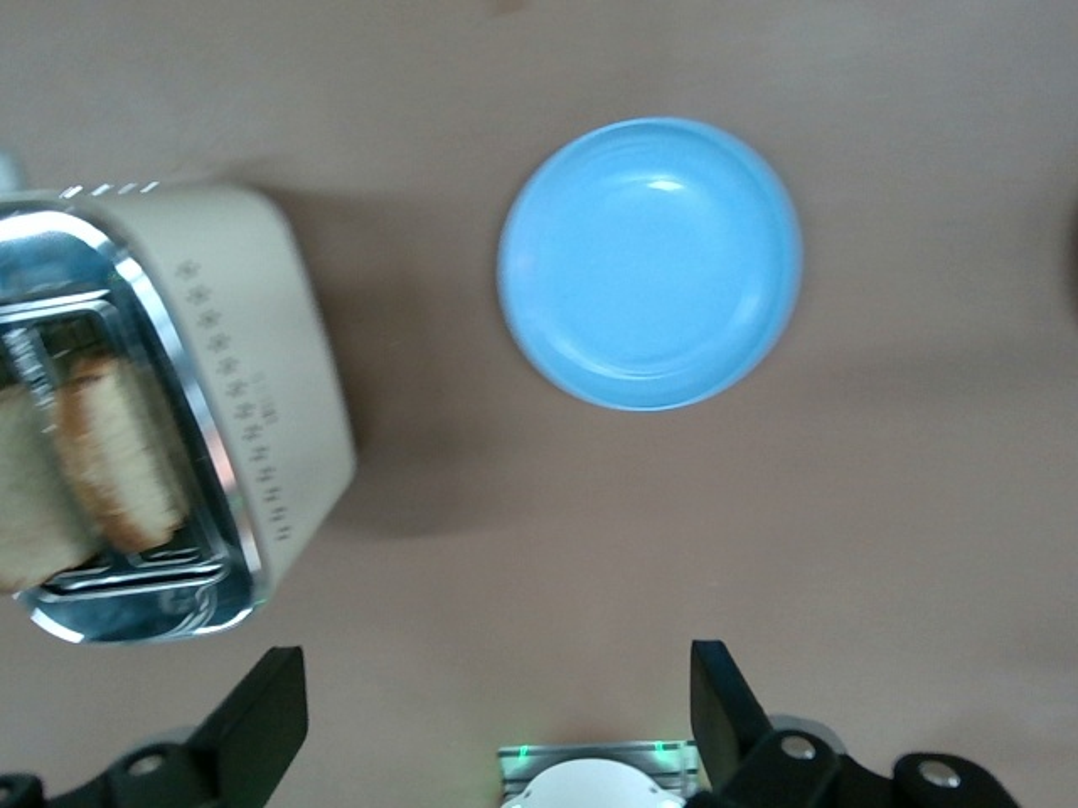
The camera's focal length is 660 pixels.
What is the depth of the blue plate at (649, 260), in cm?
44.7
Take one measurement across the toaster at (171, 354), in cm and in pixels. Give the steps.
True size ~ 25.8 cm
Edge pixels: (161, 185), (188, 637)
Size in the image = sqrt((188 - 161)**2 + (637 - 185)**2) = 453 px
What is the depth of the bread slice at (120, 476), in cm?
32.3
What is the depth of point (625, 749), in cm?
63.5
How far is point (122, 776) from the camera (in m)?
0.100
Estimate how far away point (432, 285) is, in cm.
47.6
